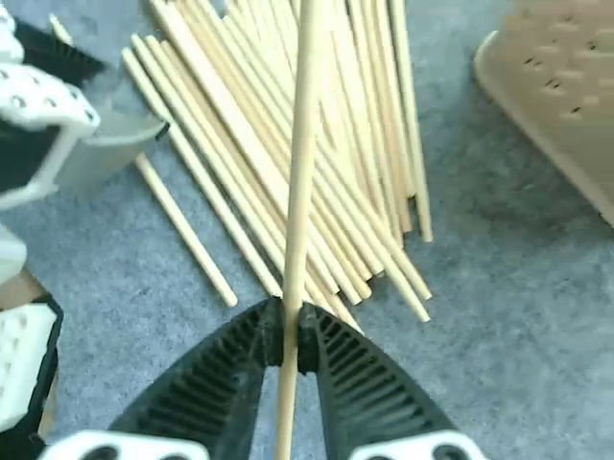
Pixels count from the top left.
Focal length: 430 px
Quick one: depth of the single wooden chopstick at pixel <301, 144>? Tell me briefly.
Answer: 0.116 metres.
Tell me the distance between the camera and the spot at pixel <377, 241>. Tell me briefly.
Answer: I'd estimate 0.211 metres.
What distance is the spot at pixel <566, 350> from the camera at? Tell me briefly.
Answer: Around 0.216 metres.
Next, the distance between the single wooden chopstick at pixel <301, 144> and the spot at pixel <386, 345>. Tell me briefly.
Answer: Best guess: 0.136 metres.
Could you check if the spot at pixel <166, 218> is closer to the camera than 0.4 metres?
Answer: yes
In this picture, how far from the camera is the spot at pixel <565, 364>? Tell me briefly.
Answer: Around 0.215 metres.
